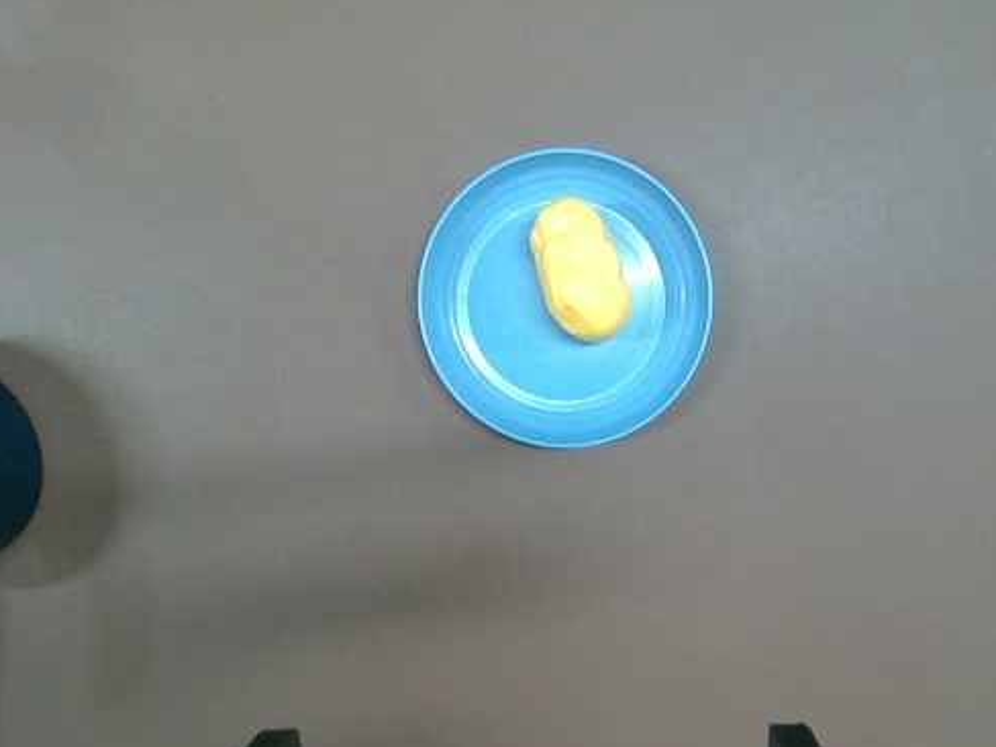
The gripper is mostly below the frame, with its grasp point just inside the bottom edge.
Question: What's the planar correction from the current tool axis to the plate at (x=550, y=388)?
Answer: Move 12 millimeters left and 58 millimeters up.

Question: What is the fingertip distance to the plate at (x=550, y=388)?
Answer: It measures 402 millimeters.

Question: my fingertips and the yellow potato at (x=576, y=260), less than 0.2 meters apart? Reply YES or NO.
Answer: NO.

